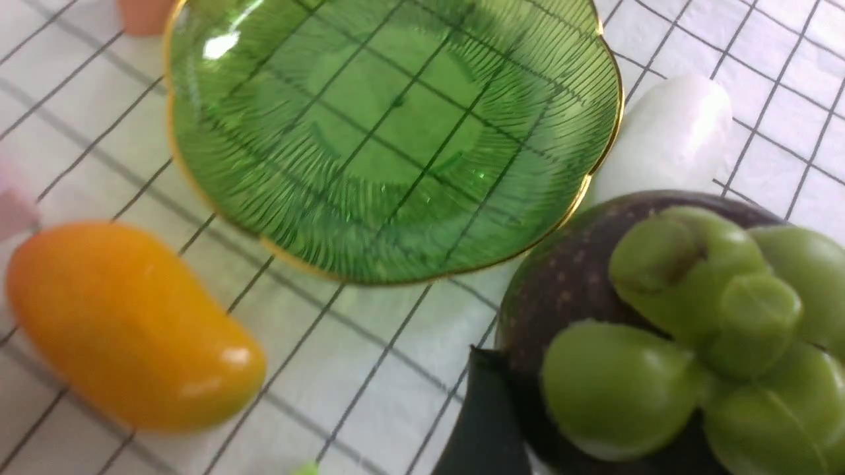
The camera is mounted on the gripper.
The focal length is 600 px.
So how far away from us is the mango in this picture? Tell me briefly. 26.1 centimeters from the camera.
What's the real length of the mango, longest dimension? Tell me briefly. I make the mango about 12.4 centimeters.
